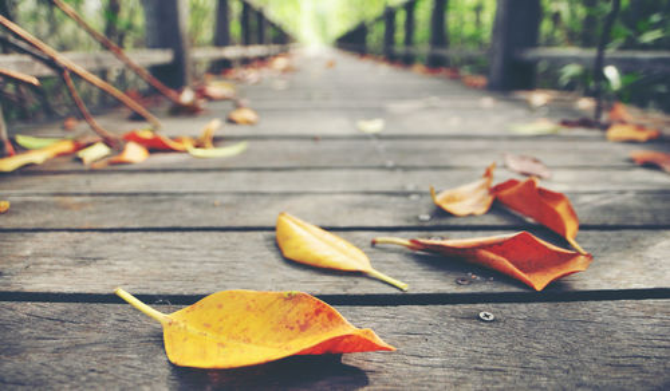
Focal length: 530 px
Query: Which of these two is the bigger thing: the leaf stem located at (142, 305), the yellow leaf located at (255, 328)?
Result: The yellow leaf.
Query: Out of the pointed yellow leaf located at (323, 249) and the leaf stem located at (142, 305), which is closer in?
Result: The leaf stem.
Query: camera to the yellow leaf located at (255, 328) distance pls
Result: 259 millimeters.
